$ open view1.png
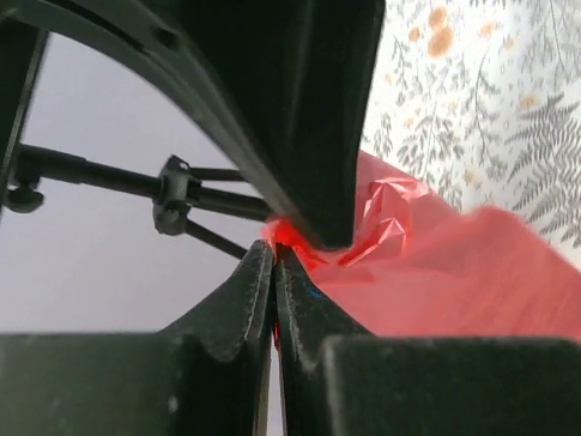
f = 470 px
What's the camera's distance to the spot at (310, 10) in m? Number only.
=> 0.130
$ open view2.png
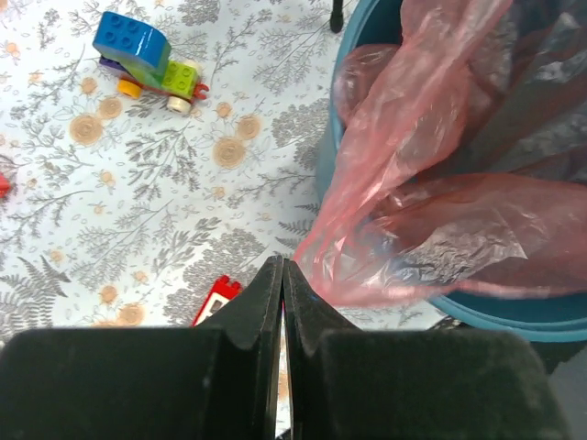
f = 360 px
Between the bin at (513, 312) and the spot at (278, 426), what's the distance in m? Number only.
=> 0.170
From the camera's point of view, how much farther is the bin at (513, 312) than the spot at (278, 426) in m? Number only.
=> 0.104
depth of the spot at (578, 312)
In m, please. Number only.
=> 0.205
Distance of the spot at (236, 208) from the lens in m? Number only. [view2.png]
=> 0.457
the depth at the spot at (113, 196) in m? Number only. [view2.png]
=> 0.451
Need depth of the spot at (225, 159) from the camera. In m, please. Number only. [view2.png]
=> 0.458
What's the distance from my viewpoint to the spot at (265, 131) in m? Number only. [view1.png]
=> 0.132
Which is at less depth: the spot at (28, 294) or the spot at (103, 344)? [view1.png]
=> spot at (103, 344)
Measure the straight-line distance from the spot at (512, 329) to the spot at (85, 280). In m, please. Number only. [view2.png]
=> 0.454
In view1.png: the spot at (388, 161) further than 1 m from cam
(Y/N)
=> N
